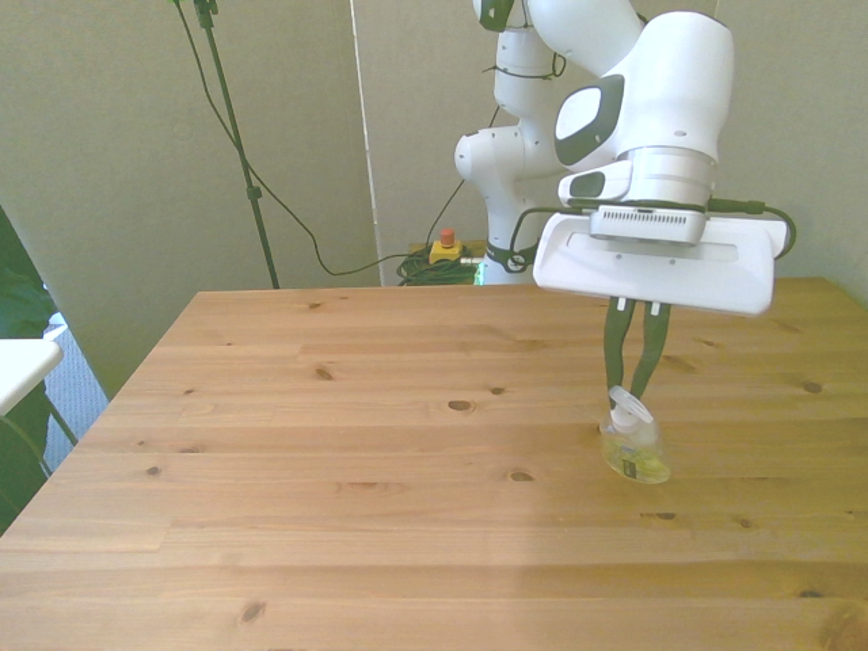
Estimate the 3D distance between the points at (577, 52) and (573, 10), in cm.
5.0
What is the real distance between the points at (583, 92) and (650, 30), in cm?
7.3
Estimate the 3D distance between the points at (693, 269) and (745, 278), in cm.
3.8
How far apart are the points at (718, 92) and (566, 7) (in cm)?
26.8
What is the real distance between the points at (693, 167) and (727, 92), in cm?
7.3
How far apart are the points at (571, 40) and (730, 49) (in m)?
0.247
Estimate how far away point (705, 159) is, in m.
0.440
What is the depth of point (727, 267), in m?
0.433
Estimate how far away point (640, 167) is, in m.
0.449
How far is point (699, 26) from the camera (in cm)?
44.0
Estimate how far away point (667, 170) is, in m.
0.438
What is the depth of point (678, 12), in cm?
45.2
